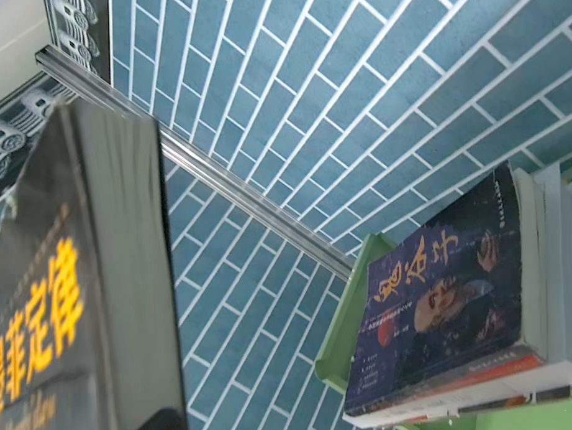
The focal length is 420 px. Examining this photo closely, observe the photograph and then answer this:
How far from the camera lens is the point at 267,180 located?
32.50 inches

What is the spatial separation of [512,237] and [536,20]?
8.26 inches

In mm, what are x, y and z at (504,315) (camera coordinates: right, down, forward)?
(140, 61, 248)

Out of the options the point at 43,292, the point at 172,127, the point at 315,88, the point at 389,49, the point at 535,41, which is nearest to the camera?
the point at 43,292

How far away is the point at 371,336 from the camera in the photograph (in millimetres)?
411

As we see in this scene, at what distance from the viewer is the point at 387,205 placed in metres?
0.679

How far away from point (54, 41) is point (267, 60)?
0.444 m

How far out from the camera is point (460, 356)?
27.3 cm

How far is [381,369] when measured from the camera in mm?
367

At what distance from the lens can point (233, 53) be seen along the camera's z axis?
0.604m

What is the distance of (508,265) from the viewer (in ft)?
0.876

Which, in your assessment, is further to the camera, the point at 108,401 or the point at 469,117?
the point at 469,117

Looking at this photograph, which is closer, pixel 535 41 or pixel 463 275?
pixel 463 275

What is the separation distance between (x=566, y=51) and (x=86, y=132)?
40.4cm

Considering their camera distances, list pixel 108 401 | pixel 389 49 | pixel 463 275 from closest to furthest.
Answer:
pixel 108 401 < pixel 463 275 < pixel 389 49

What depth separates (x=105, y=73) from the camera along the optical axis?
2.688 feet

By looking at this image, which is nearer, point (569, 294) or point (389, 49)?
point (569, 294)

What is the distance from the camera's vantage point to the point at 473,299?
28.7cm

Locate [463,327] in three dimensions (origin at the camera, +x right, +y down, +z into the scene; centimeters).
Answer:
(12.8, 7.5, 28.4)

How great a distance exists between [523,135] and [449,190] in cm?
15.1

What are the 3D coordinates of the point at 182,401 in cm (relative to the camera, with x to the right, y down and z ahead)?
(-2.5, 4.6, 12.4)

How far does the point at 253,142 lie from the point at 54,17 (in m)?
0.360

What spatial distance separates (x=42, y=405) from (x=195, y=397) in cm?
65.5
